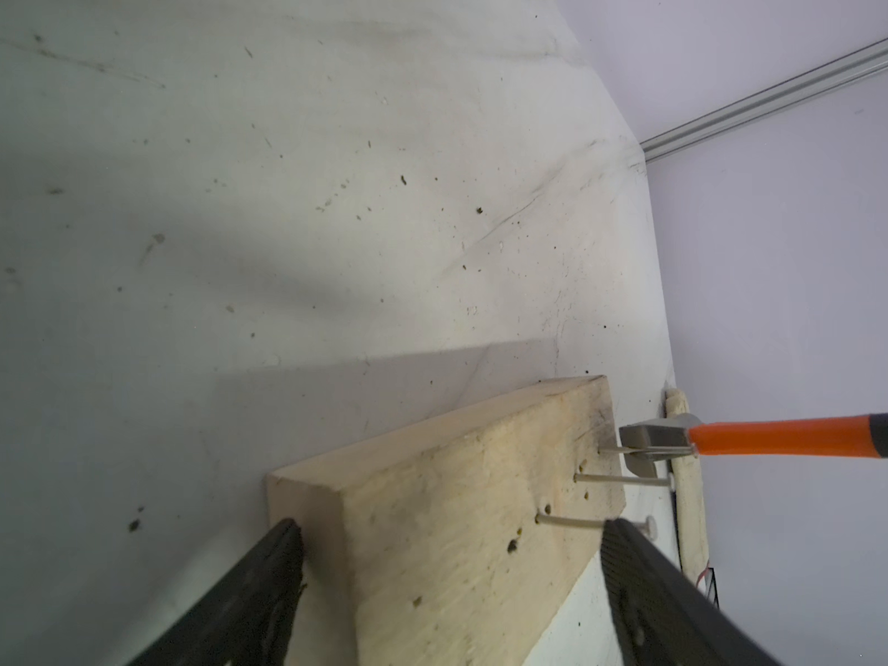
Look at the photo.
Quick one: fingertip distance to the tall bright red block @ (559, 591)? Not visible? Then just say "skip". skip
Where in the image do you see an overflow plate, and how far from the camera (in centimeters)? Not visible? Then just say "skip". skip
Fingertips to the wooden block @ (455, 495), what's the distance? Not visible? Then just say "skip". 1.9 centimeters
Locate a nail with one point. Not visible? Then just say "skip". (610, 448)
